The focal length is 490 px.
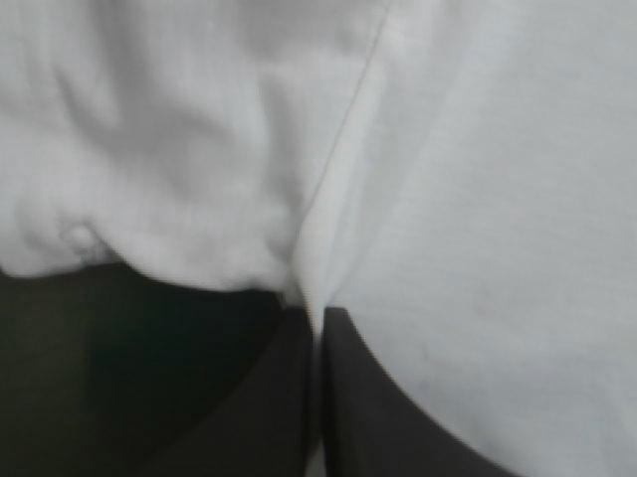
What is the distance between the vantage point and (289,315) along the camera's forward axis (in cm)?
11.0

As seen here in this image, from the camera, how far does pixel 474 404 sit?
5.07 inches

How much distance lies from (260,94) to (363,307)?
0.189 ft

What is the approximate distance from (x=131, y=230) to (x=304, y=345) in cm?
4.8

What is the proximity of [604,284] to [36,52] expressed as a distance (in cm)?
15.0

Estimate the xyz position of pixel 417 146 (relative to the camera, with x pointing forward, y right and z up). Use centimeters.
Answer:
(12.2, 2.6, 1.7)

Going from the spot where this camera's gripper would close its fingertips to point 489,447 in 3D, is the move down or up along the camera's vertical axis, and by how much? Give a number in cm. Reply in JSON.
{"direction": "down", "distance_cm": 3.0}

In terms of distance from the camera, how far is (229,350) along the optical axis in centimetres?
12.4

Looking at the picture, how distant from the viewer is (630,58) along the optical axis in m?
0.129

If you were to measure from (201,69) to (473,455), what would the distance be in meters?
0.092

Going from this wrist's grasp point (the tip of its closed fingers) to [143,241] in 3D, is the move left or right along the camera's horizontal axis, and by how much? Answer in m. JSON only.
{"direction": "left", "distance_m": 0.041}

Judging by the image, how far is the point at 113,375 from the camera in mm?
122

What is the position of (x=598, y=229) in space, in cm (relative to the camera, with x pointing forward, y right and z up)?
(13.0, 7.5, -0.4)

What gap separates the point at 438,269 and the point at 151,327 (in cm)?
7.3

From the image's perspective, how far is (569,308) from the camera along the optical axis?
13.0 cm

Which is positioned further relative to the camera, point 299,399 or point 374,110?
point 374,110

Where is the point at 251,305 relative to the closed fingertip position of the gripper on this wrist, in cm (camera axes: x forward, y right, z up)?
(0.4, -1.7, 0.8)

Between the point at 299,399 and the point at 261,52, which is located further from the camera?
the point at 261,52

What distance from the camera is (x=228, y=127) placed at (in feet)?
0.367

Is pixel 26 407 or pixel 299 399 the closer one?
pixel 299 399

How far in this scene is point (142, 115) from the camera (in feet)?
0.368

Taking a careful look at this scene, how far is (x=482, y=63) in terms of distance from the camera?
12.4cm

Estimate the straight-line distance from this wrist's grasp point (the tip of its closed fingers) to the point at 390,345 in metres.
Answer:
0.019

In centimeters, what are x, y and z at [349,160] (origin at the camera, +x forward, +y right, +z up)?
(11.7, 0.8, 1.3)
